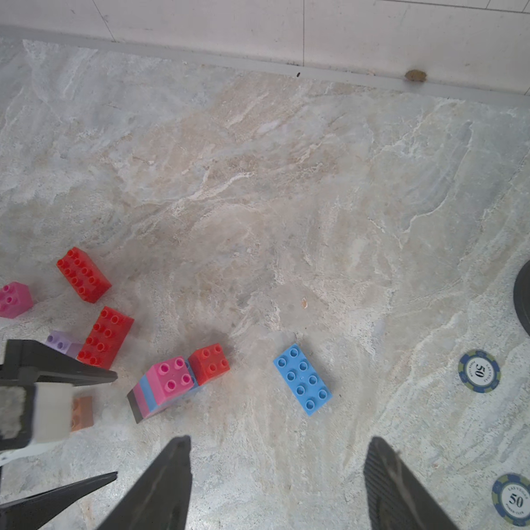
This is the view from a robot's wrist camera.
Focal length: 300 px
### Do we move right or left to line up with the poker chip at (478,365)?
Right.

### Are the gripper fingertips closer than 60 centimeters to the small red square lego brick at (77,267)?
Yes.

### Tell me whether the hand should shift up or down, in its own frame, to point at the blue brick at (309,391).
Down.

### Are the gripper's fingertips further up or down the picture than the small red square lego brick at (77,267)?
Down.

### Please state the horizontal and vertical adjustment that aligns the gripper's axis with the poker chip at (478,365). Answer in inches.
8.3 inches to the right, 5.0 inches down.

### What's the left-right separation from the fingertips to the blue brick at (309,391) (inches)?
1.3 inches to the right.

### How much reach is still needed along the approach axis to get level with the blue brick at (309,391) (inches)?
6.5 inches.

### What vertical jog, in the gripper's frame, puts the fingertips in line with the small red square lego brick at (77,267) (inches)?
2.6 inches down.

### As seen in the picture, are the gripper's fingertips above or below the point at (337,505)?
Above.

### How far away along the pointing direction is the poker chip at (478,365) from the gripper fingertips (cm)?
18.2 centimeters.

